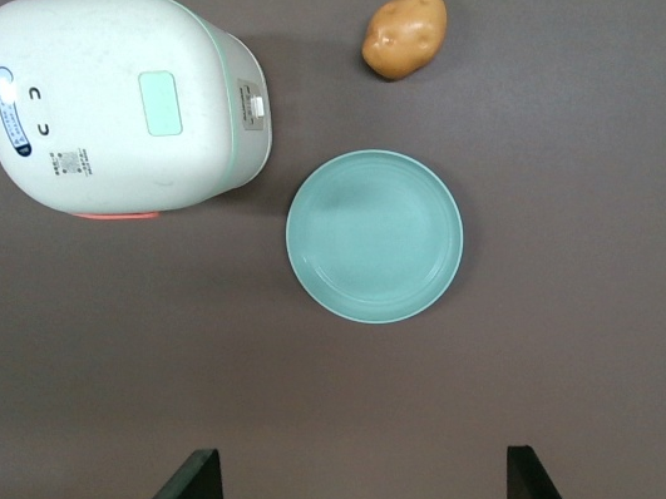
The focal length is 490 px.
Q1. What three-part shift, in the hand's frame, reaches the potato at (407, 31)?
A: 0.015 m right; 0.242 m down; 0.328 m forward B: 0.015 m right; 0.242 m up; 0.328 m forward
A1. B

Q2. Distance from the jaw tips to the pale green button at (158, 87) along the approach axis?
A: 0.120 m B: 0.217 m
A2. B

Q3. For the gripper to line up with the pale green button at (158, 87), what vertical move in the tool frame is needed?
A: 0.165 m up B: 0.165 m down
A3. A

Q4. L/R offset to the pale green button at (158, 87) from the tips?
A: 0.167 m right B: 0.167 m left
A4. B

